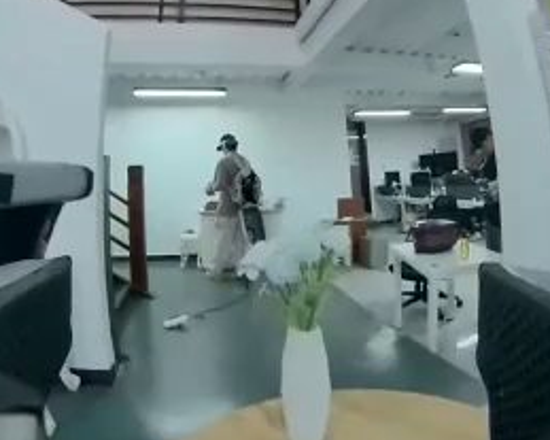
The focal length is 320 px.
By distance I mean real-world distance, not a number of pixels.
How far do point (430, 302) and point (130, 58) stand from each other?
3.495 m

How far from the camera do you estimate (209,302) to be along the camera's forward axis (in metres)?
3.169

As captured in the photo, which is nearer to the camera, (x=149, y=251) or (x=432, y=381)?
(x=432, y=381)

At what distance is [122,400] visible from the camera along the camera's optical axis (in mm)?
1656

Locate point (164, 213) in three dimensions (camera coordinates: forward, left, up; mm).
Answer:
(4435, 1530, 44)

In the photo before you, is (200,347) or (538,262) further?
(200,347)

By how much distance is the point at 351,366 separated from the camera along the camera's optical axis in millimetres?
2046

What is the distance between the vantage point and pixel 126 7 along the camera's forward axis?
2.923 meters

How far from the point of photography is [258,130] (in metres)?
4.563

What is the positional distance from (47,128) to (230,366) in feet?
5.903

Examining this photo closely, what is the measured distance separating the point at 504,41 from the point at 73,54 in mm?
2235

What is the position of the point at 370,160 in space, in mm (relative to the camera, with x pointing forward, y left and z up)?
(6916, -2121, 1240)

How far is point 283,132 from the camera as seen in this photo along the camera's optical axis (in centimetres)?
464.5

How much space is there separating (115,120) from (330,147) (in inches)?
126.53

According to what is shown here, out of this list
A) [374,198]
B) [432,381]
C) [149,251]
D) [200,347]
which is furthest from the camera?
[374,198]

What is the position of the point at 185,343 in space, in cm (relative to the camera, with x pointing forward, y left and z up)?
(236.4, 62.8, -91.3)

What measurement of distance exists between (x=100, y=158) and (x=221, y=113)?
9.919 feet

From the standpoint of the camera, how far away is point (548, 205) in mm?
1097

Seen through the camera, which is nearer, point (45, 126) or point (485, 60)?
point (485, 60)

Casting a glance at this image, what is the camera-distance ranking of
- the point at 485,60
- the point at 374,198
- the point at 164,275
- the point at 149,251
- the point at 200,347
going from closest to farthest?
the point at 485,60
the point at 200,347
the point at 164,275
the point at 149,251
the point at 374,198

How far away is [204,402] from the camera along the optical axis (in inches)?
68.02

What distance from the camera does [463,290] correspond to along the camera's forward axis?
3552 mm

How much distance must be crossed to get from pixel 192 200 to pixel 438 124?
20.342ft
